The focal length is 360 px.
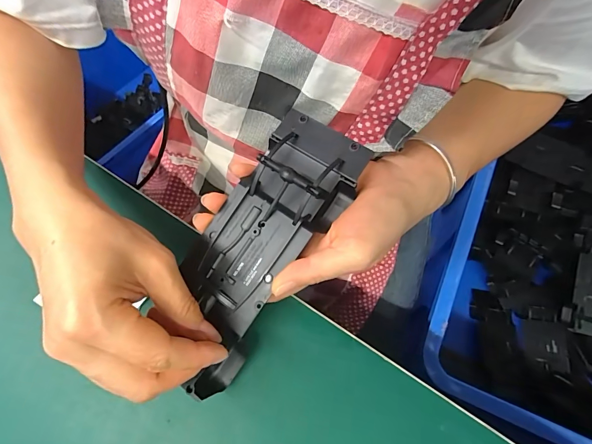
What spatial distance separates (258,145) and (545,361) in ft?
2.188

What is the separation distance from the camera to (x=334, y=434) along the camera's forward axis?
0.240 metres

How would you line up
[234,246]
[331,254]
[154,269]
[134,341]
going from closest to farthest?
[134,341] < [154,269] < [331,254] < [234,246]

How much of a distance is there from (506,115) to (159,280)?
283mm

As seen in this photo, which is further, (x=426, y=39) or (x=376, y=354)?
(x=376, y=354)

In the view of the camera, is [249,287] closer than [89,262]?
No

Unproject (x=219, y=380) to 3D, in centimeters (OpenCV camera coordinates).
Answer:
(-5.1, 10.5, 23.8)

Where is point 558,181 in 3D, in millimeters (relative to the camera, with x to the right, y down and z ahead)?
(457, -70, 626)

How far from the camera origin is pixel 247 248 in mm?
242

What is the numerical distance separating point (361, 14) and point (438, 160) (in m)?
0.111

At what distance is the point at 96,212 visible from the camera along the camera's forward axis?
19.4 centimetres

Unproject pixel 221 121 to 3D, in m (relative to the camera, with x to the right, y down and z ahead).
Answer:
(-0.058, -0.078, 0.279)

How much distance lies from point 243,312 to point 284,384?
65 millimetres

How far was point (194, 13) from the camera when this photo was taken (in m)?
0.212

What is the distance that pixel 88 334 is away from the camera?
15.9cm

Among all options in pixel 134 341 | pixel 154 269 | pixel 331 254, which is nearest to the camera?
pixel 134 341

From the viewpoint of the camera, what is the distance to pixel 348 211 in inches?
9.13

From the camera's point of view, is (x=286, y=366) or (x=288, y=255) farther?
(x=286, y=366)

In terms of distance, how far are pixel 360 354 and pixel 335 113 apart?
17.2 cm

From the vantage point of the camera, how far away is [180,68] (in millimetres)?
247

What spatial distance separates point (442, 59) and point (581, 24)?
0.110 meters

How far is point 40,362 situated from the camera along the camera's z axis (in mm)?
261

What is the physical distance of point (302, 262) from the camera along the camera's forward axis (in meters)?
0.221
